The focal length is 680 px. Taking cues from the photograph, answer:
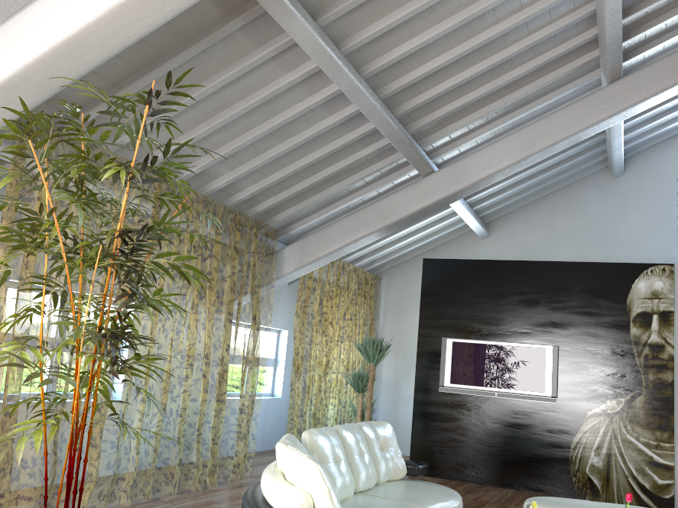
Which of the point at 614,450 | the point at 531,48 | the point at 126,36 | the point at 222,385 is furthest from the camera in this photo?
the point at 222,385

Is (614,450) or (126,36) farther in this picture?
(614,450)

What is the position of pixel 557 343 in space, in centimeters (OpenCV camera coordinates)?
(249, 102, 775)

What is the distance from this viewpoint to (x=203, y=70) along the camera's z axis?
468 cm

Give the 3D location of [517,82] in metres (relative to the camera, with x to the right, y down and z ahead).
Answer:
(1.69, -1.63, 6.42)

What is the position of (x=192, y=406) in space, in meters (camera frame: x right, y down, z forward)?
(-2.16, 2.24, 10.02)

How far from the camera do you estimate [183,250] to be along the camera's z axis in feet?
33.7

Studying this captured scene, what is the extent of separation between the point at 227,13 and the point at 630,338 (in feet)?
18.4

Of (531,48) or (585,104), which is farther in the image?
(585,104)

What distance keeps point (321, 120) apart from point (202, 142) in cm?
104

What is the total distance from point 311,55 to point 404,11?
80 cm

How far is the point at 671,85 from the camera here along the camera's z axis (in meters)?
6.27

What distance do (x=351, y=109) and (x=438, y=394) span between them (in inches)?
155

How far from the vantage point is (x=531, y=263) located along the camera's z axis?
8020 millimetres

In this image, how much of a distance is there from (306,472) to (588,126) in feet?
16.0

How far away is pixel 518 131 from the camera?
22.1 ft

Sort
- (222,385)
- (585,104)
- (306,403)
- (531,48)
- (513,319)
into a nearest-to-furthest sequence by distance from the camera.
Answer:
(531,48)
(585,104)
(513,319)
(222,385)
(306,403)

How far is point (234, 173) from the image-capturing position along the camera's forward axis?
20.0 feet

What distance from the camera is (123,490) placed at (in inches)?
324

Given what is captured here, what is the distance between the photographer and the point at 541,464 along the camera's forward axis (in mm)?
7579

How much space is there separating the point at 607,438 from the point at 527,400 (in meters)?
0.91

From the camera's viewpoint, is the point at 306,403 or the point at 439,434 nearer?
the point at 439,434

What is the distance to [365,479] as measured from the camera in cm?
439
